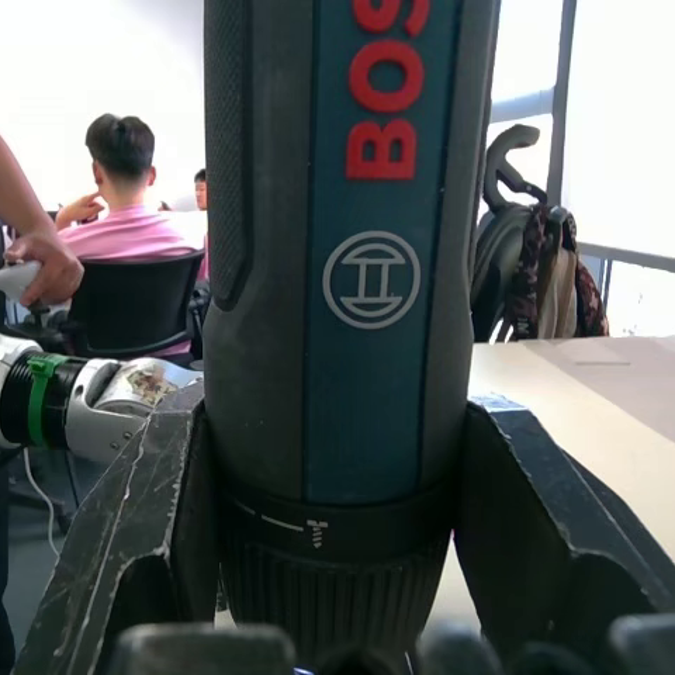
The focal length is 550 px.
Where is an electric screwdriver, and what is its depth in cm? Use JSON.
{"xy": [348, 106], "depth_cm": 6.0}
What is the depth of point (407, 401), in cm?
7.0
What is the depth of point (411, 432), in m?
0.072
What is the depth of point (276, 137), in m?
0.062
